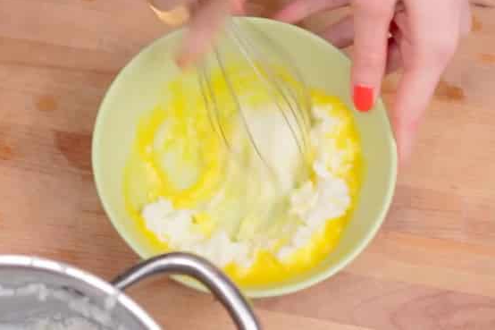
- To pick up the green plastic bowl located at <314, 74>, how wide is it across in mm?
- approx. 189 mm
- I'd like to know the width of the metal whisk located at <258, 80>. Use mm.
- approx. 65 mm
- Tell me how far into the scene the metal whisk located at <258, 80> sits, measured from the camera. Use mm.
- approx. 743 mm
